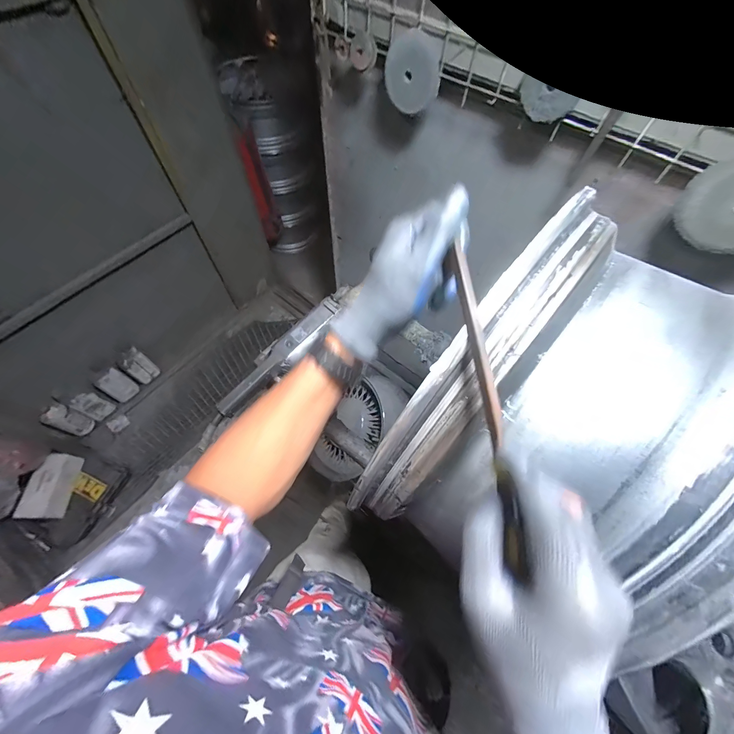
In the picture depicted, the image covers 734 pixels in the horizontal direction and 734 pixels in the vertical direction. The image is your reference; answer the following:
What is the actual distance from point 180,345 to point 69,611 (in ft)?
4.682

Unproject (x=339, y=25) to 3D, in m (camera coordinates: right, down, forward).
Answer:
(-0.049, -0.606, 0.573)

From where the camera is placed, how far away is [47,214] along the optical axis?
118.0 cm

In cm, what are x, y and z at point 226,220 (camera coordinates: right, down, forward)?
(-56.3, -58.7, 129.0)

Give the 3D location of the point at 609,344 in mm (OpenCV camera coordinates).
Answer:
(202, -18, 268)

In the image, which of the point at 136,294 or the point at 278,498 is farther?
the point at 136,294

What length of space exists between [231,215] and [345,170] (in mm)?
690

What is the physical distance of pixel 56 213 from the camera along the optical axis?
1.198 m

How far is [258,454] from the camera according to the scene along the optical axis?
29.5 cm

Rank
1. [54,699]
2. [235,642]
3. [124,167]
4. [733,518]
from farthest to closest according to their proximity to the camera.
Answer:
1. [124,167]
2. [235,642]
3. [733,518]
4. [54,699]

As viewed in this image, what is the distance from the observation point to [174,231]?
114.8 centimetres

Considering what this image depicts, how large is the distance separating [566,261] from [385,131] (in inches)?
24.06

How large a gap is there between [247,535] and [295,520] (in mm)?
881

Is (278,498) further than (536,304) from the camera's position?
Yes

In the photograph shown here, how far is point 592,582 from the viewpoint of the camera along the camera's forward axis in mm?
169

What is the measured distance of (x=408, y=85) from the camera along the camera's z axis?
0.554 m

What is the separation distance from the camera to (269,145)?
131.6cm

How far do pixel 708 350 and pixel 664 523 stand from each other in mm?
139

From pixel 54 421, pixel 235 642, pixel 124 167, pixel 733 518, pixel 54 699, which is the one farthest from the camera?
pixel 124 167

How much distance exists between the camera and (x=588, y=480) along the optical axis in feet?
0.823

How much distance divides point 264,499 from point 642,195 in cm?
69.1

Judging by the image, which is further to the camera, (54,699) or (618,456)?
(618,456)

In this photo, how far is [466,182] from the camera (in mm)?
648
